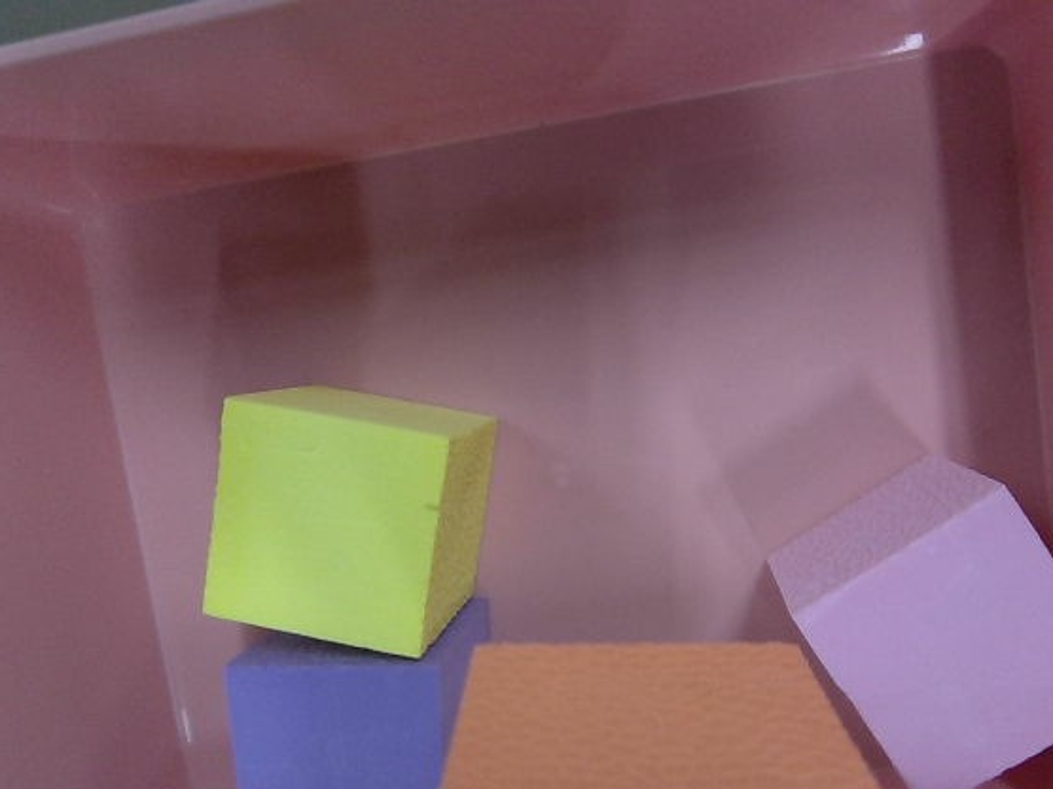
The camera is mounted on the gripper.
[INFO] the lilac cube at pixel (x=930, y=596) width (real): 5.8 cm
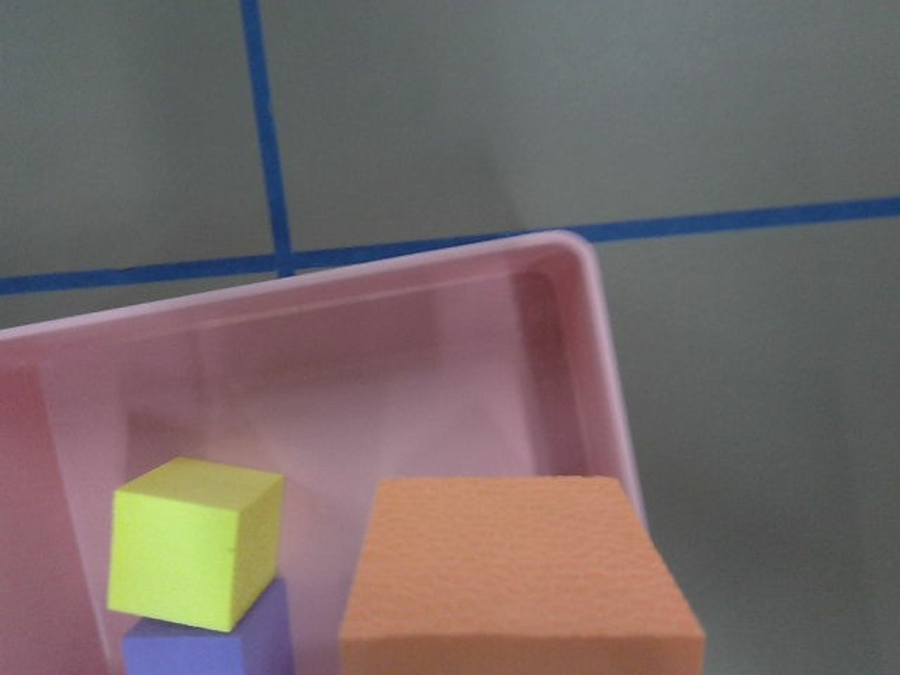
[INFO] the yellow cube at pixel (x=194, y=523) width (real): 8.5 cm
